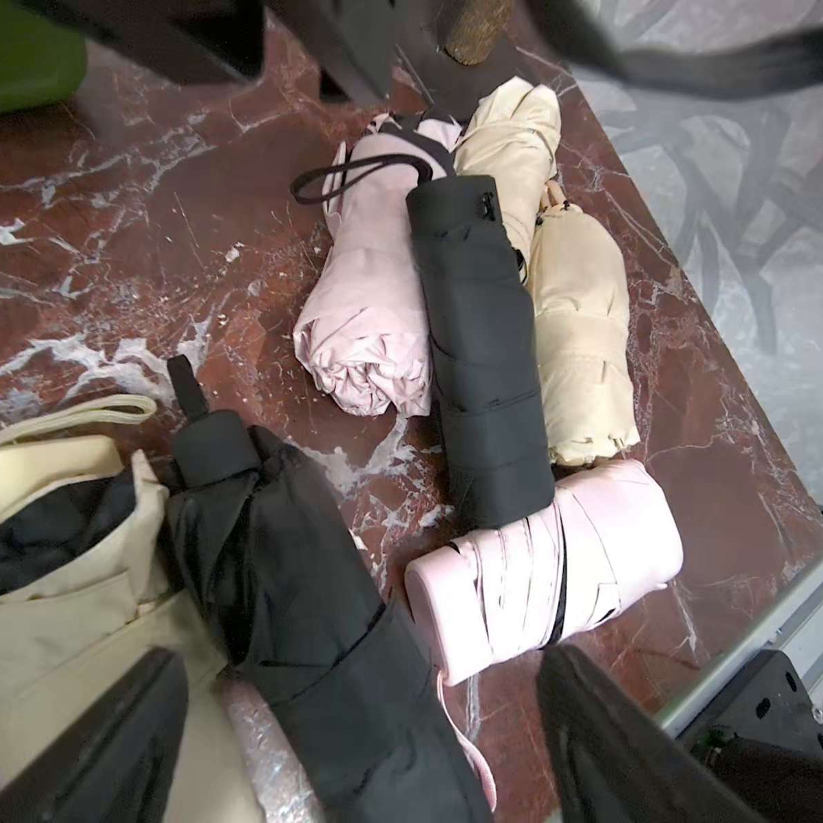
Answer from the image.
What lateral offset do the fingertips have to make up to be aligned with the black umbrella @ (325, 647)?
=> left by 1.2 centimeters
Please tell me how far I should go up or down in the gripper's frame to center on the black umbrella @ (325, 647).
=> down by 5.1 centimeters
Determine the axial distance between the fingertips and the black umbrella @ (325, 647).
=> 4.4 centimeters
